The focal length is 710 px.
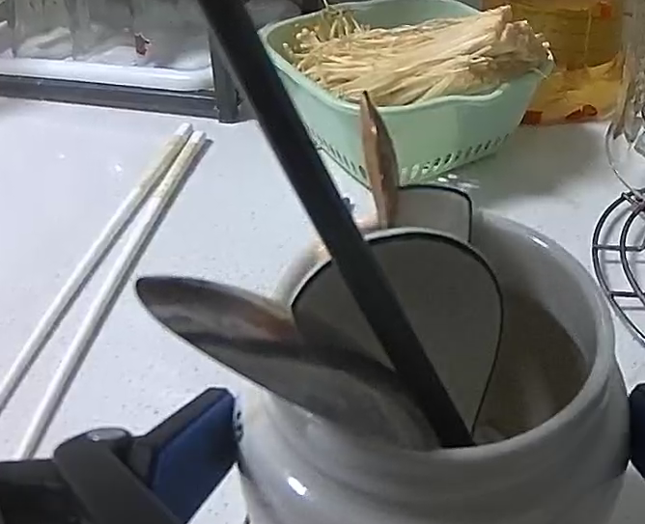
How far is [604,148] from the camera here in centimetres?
39.9

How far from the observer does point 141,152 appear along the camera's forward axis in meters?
0.422

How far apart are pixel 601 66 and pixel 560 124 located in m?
0.046

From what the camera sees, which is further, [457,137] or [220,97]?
[220,97]

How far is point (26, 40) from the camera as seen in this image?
52.5cm

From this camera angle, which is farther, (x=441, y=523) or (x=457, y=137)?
(x=457, y=137)

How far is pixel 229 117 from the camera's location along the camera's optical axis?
1.445 ft

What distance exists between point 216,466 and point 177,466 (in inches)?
0.55

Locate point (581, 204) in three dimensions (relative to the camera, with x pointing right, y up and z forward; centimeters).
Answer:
(13.6, 3.0, 35.8)

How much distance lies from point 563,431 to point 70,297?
275 mm

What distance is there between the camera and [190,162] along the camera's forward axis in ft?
1.338

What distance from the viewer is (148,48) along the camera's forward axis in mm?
476

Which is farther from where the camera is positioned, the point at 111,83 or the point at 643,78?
the point at 111,83

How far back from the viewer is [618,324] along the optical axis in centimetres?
28.8

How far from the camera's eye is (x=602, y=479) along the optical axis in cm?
10.2

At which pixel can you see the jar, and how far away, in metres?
(427, 487), 0.097 metres

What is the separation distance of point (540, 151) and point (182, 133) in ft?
0.704

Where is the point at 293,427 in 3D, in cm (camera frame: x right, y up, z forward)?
(-0.5, -2.5, 10.5)
